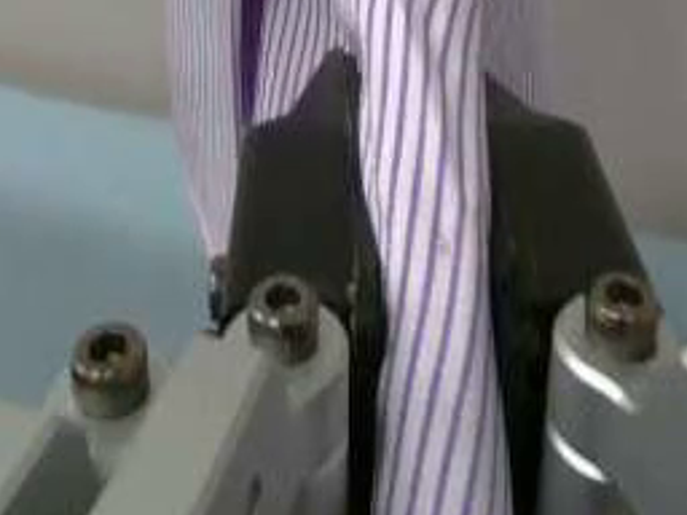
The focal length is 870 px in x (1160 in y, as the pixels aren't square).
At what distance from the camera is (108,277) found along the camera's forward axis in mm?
784

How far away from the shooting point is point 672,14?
0.57m

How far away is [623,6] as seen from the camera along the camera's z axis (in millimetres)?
580

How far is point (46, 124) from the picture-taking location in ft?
2.61

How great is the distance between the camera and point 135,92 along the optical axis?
75.8 cm

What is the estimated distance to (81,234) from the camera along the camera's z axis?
780mm

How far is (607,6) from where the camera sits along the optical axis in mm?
584

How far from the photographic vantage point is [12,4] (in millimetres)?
745

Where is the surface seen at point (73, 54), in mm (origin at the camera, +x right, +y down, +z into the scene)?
(-239, -135, 756)

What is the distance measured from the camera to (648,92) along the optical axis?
23.87 inches
